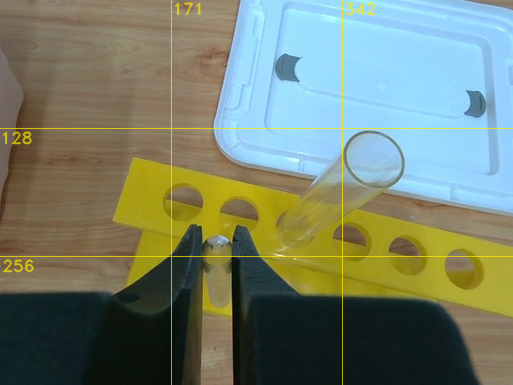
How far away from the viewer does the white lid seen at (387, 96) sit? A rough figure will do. 33 cm
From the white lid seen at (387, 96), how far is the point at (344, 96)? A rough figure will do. 4 cm
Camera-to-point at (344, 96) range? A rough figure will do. 33 cm
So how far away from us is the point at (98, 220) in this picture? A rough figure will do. 27 cm
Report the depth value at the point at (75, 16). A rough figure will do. 32 cm
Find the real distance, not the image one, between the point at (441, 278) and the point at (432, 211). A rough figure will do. 13 cm
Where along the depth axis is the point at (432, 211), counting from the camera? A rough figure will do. 31 cm
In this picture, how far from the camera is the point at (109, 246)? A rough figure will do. 26 cm
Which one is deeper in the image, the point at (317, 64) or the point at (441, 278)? the point at (317, 64)
